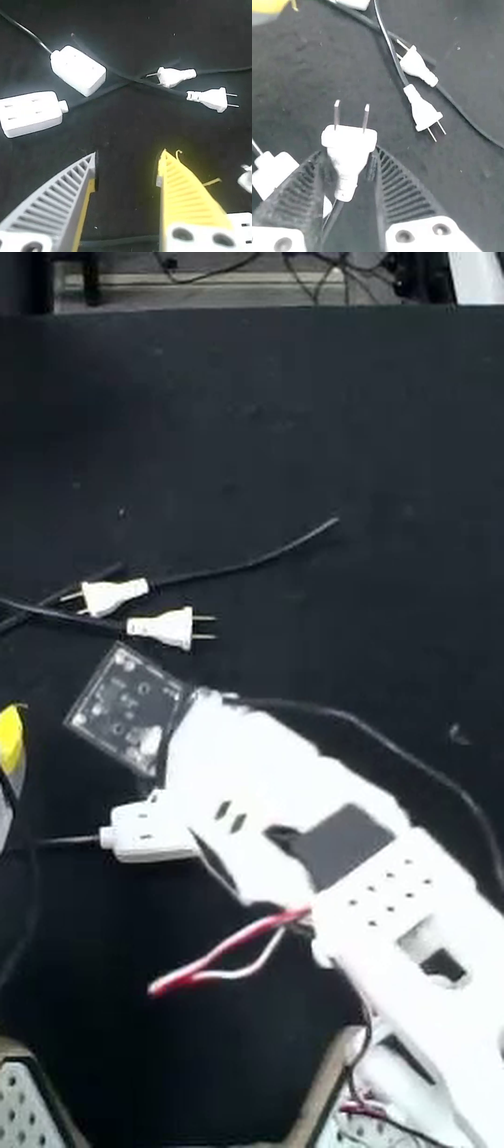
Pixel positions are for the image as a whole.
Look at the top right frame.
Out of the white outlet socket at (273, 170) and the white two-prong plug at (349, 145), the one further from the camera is the white outlet socket.
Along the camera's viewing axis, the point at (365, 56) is 20.9 cm out.
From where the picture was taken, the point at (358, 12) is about 21.3 cm away.
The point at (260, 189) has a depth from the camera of 14.6 cm.
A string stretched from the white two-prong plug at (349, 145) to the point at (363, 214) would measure 9.3 cm.
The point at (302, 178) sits 9.6 cm from the camera.
